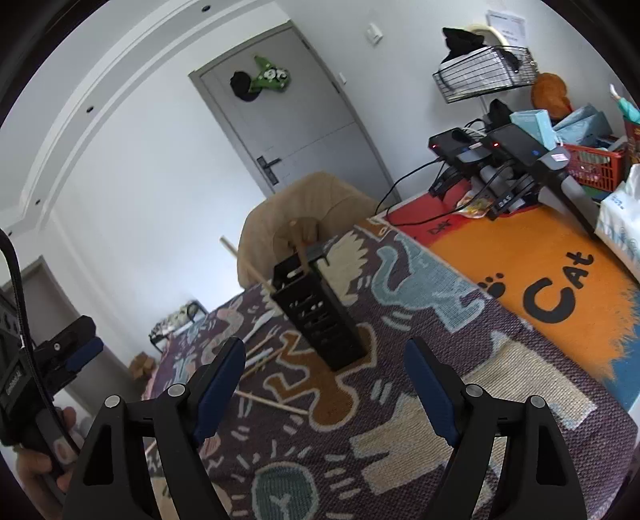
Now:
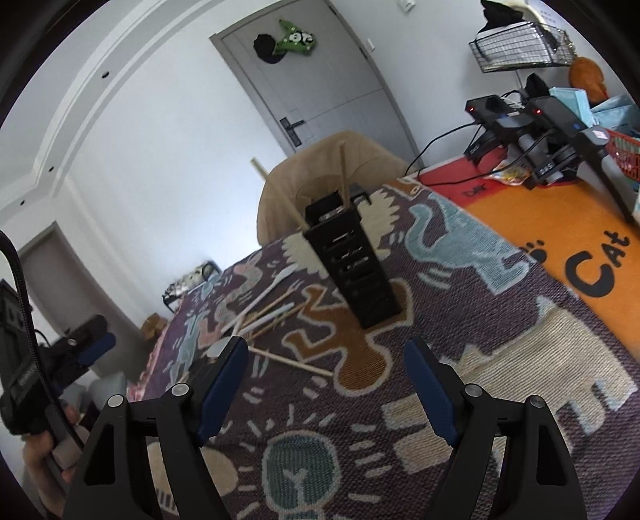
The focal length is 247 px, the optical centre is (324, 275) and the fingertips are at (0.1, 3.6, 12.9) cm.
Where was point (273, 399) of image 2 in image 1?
[258, 436]
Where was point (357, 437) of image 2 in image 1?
[330, 466]
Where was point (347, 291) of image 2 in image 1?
[315, 341]
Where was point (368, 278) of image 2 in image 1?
[333, 328]
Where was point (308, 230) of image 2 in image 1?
[275, 292]
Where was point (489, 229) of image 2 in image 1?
[449, 268]
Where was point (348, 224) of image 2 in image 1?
[308, 286]
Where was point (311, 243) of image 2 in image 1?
[278, 303]
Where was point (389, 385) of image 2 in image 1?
[356, 420]
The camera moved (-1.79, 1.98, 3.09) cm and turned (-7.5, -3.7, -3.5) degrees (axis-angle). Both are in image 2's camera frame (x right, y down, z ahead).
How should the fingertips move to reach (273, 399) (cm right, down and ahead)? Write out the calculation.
Match in image 1: (258, 436)
Lens distortion: too large to triangulate
Depth by eye ~ 23.1 cm
Right of the camera ~ -5.2 cm
Down from the camera ~ 12.9 cm
From the fingertips = (right, down, depth) - fingertips = (-5.2, 12.9, 23.1) - (0.1, 3.6, 12.9) = (-5.3, 9.3, 10.2) cm
Would closing now pinch that exact spot? no
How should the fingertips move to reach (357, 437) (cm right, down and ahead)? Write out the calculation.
Match in image 1: (330, 466)
Lens distortion: too large to triangulate
Depth by eye ~ 16.1 cm
Right of the camera ~ 2.6 cm
Down from the camera ~ 12.6 cm
From the fingertips = (right, down, depth) - fingertips = (2.6, 12.6, 16.1) - (0.1, 3.6, 12.9) = (2.5, 9.0, 3.2) cm
Would closing now pinch that exact spot? no
